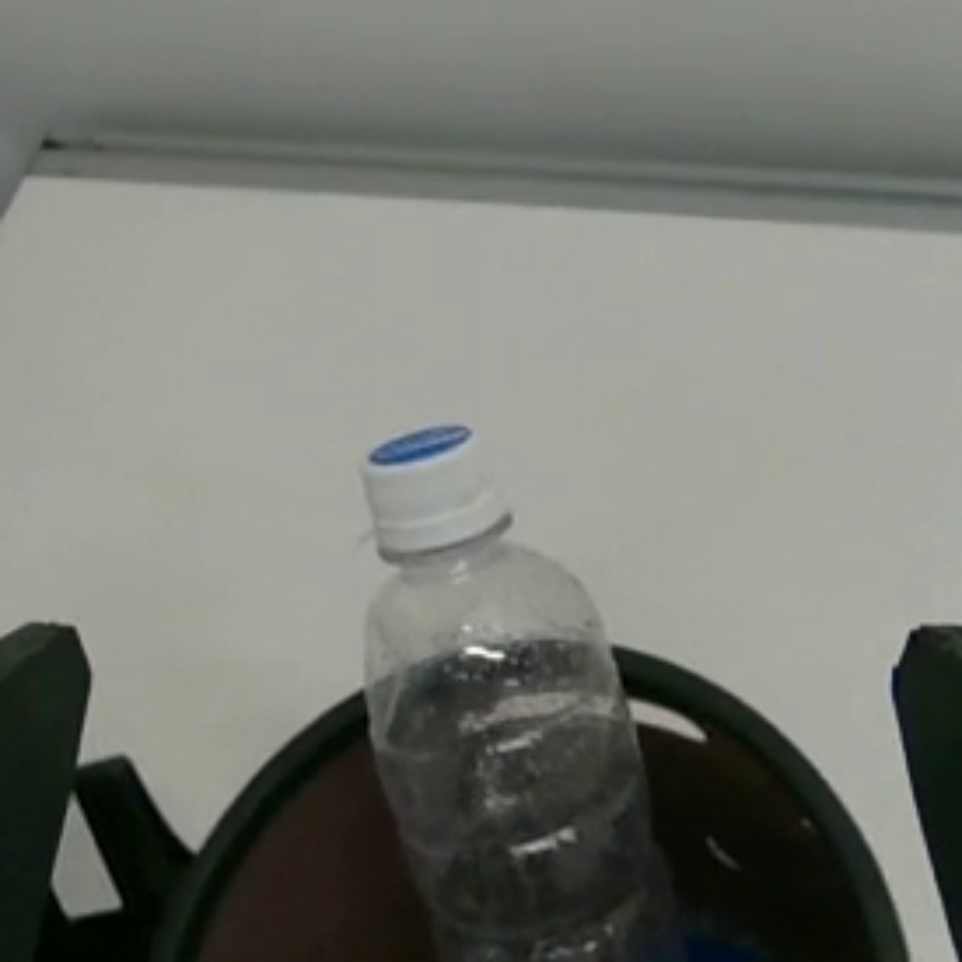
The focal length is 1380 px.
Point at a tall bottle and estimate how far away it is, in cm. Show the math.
Position in the image: (498, 704)
Endpoints: (415, 880), (650, 810)
Size in the image = √((650 − 415)² + (880 − 810)²) = 245 px
Real size ≈ 6.0 cm
Distance = focal length × real size / size in the image = 1380 × 6.0 / 245 = 33.8 cm
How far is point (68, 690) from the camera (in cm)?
14.7
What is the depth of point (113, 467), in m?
0.78
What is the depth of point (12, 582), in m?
0.76
